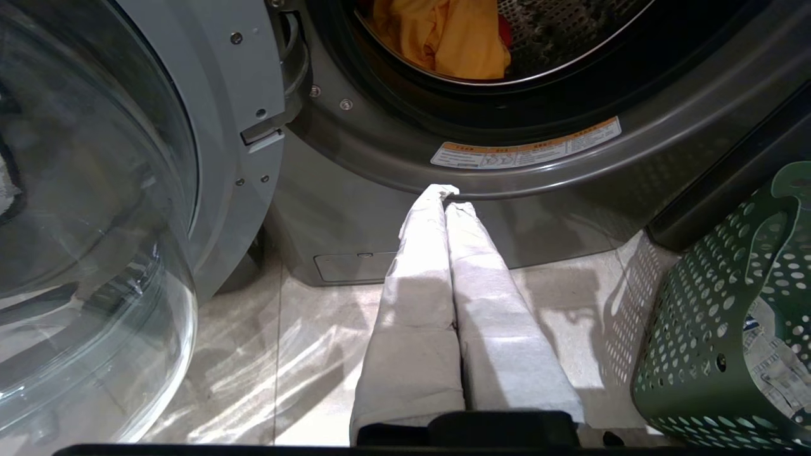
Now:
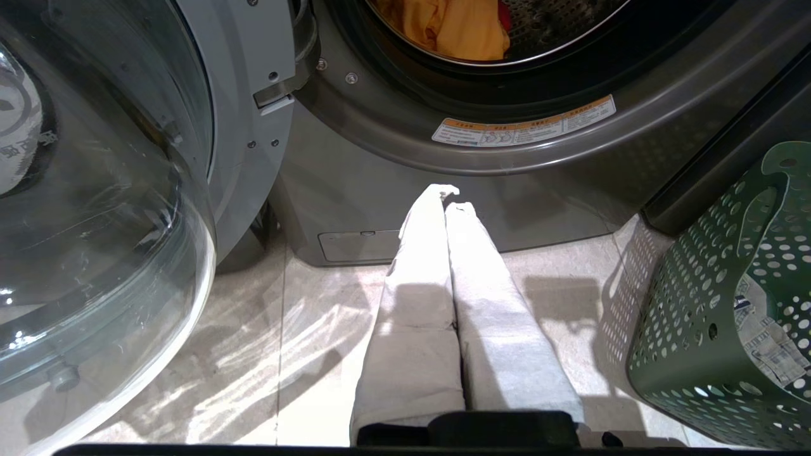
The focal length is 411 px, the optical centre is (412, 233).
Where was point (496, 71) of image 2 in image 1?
[497, 91]
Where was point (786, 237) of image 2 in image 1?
[795, 255]
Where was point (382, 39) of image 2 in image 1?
[378, 65]
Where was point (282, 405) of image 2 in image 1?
[278, 432]
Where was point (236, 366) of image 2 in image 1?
[230, 391]
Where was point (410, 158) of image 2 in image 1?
[408, 182]
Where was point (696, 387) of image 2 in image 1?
[705, 417]
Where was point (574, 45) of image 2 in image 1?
[577, 64]
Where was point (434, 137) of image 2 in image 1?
[433, 160]
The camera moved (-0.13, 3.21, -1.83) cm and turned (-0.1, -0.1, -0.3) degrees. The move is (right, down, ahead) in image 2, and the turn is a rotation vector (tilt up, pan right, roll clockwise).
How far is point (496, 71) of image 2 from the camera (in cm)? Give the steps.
In image 1: (497, 91)
Lens distortion: small
Corrected for the turn = (497, 91) rotated by (0.1, 0.1, 0.3) degrees = (499, 91)
Parallax in y = 91 − 71 = 20 px
Pixels from centre = 91 − 233 = -142 px
Depth = (focal length × move down − pixels from centre × move ahead) / parallax = (411 × 3.21 − (-142) × (-1.83)) / 20 = (1319.31 − 259.86) / 20 = 1059.45 / 20 = 53.0 cm
